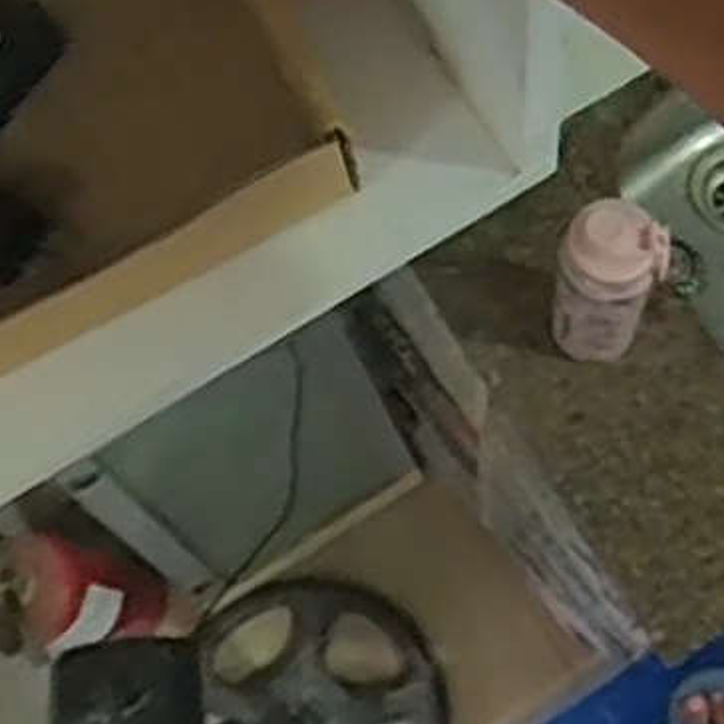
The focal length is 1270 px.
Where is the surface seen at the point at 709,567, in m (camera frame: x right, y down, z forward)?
(0.311, 0.185, 1.141)

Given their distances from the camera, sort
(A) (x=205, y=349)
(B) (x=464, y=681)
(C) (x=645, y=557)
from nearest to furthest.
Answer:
(A) (x=205, y=349)
(C) (x=645, y=557)
(B) (x=464, y=681)

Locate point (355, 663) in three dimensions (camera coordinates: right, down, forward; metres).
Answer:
(-0.004, 0.466, 2.095)

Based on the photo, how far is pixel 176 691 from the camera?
3.411ft

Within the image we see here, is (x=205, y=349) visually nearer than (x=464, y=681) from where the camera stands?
Yes

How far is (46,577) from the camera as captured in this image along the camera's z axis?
1.684 m

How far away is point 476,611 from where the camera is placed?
82.32 inches

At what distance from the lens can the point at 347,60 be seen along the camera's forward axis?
61.6 centimetres

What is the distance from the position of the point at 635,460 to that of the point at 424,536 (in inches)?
36.44

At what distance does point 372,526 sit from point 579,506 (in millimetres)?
907

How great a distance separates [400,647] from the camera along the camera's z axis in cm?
210.3

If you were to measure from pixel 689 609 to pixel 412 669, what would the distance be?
1.013m

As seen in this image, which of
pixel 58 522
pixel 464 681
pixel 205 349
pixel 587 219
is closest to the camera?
pixel 205 349

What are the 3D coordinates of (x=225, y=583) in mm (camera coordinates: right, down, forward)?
(-199, 330, 2039)

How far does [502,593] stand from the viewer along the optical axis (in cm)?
206.9

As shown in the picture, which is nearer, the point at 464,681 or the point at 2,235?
the point at 2,235

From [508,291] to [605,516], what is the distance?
0.234 meters

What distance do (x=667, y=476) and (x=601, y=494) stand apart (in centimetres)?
6.3

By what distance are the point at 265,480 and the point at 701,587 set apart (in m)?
0.984

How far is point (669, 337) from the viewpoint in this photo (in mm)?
1184

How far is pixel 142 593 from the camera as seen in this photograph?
198.3 cm

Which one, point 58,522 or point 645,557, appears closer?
point 645,557

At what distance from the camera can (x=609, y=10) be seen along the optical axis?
270 mm
